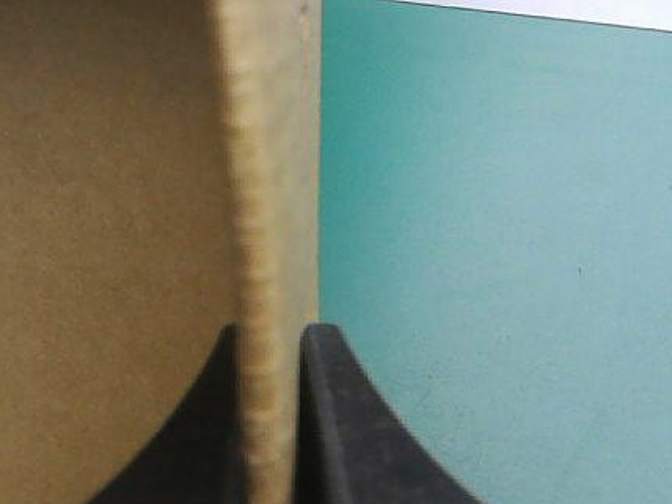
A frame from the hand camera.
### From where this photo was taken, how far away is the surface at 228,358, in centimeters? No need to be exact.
about 10 cm

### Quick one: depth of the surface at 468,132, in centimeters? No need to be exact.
about 57 cm

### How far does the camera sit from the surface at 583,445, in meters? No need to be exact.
about 0.46 m

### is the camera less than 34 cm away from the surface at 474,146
nope

